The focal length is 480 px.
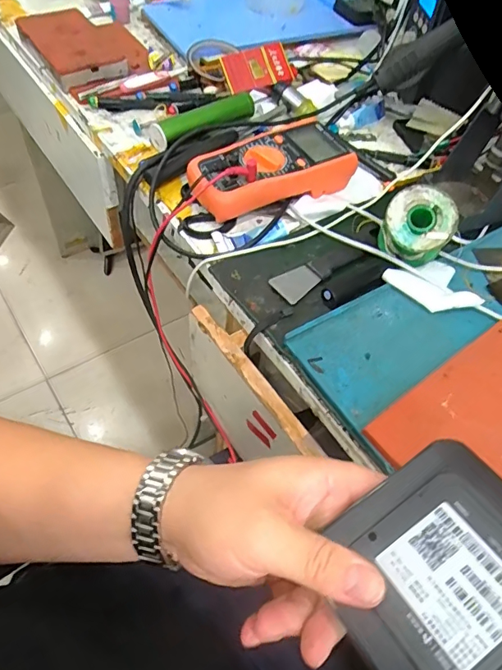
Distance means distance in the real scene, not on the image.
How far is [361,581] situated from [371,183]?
48.2cm

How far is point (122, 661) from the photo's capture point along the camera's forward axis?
0.40 meters

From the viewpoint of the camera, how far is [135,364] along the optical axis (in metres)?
1.32

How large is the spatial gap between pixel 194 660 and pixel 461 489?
310 millimetres

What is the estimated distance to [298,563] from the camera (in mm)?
226

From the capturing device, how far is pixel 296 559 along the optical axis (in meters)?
0.23

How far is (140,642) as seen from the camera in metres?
0.41

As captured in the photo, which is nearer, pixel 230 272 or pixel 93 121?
pixel 230 272

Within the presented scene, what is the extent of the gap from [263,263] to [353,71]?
43.7 cm

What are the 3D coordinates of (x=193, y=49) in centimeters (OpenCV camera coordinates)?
(-8.3, -41.5, 69.7)

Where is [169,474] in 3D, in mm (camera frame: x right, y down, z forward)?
(-47, 80, 276)

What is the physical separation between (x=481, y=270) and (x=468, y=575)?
0.35 metres

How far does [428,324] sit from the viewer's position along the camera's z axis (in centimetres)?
44.9

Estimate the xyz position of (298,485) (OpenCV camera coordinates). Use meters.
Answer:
(0.026, 0.080, 0.256)

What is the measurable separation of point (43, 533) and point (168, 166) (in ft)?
1.34

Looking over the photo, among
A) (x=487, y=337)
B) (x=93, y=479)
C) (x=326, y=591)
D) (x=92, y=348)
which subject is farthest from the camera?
(x=92, y=348)

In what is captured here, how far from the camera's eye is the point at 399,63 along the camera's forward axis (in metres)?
0.59

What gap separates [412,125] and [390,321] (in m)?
0.37

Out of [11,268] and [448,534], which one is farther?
[11,268]

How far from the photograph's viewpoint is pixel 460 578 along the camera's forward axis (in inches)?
8.85

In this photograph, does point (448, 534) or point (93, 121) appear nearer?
point (448, 534)

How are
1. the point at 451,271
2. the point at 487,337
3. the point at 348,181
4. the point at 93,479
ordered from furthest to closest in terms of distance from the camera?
the point at 348,181, the point at 451,271, the point at 487,337, the point at 93,479

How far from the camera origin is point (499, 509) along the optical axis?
9.44 inches
